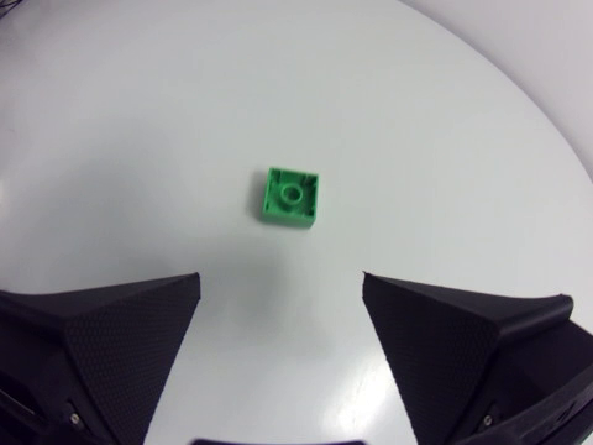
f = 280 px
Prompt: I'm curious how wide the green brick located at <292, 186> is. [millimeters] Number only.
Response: 33

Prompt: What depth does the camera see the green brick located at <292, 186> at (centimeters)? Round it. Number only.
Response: 17

